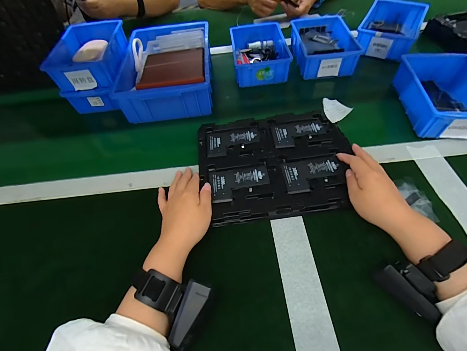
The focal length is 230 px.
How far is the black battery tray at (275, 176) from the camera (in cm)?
41.8
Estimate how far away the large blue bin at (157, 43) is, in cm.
57.2
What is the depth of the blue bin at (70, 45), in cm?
56.2
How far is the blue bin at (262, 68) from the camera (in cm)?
60.4
